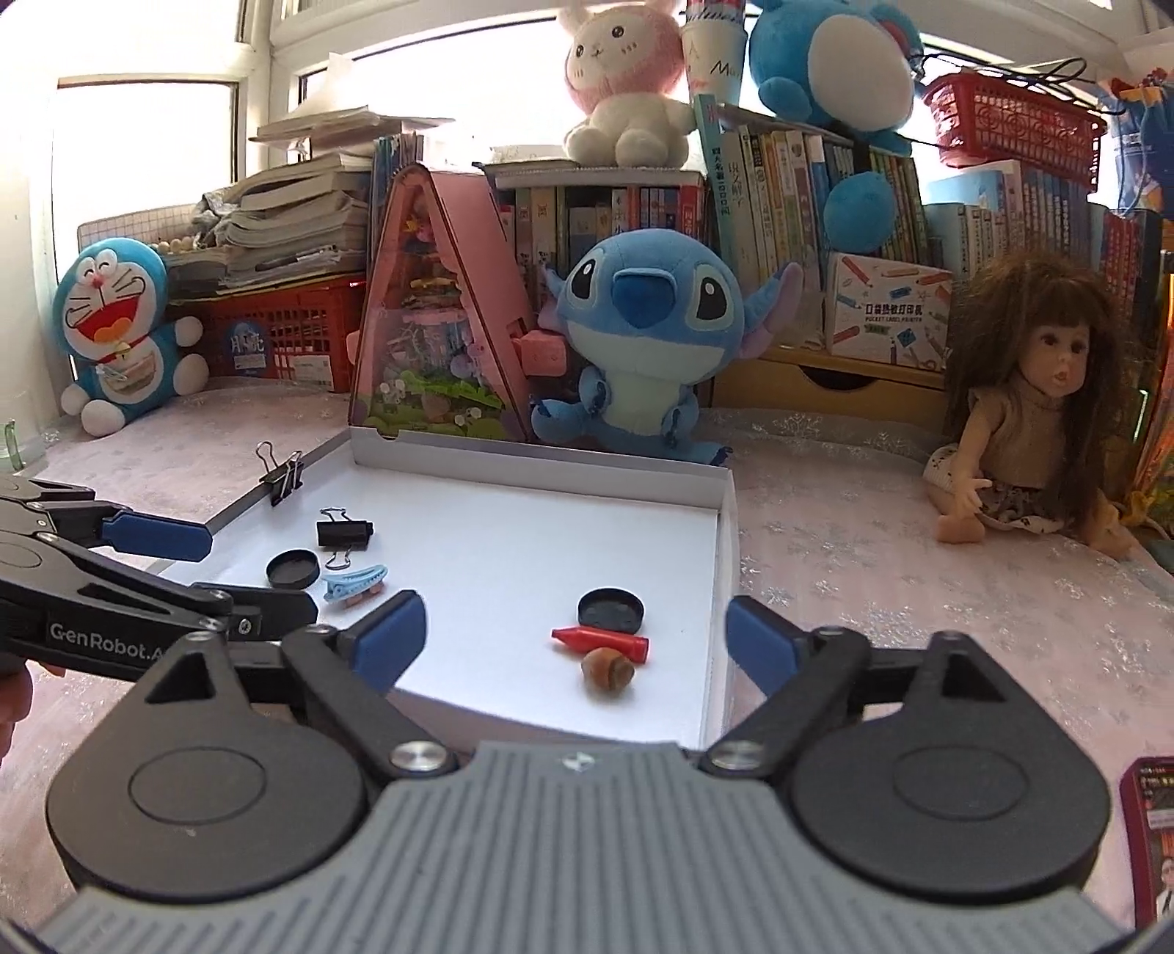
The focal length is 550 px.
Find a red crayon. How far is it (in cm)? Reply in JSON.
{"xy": [577, 637], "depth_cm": 25.1}
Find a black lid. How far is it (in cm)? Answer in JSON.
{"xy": [295, 568], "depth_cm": 29.3}
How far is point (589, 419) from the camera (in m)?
0.434
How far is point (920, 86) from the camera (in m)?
0.426
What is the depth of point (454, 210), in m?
0.402
